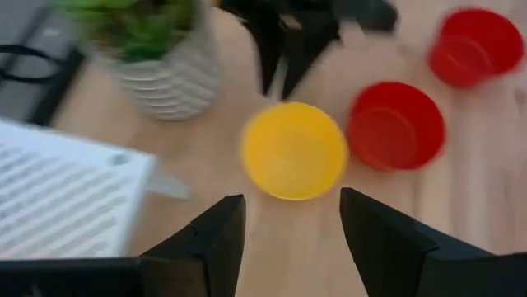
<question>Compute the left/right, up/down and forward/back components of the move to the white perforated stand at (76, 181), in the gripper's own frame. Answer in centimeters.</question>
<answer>Left: 15.1 cm, down: 3.3 cm and forward: 7.9 cm</answer>
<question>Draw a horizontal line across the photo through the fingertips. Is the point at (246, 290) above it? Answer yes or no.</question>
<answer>No</answer>
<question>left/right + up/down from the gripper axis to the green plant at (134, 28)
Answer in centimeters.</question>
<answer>Left: 13.0 cm and up: 7.8 cm</answer>
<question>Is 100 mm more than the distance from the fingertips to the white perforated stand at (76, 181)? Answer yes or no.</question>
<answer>No</answer>
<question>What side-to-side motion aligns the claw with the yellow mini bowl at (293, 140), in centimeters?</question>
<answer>Right: 2.2 cm</answer>
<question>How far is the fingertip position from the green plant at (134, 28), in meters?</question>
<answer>0.226 m</answer>
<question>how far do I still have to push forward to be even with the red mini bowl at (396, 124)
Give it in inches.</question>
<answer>10.3 in</answer>
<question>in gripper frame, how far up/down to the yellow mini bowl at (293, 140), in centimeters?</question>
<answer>Down: 4.0 cm</answer>
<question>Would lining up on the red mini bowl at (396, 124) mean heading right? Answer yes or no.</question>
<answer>Yes</answer>
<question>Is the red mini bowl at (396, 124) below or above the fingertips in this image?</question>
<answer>Above</answer>
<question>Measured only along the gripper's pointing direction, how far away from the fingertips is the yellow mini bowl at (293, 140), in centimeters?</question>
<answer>20.3 cm</answer>
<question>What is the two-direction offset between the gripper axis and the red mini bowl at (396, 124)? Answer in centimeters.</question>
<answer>Right: 16.9 cm and down: 3.5 cm</answer>
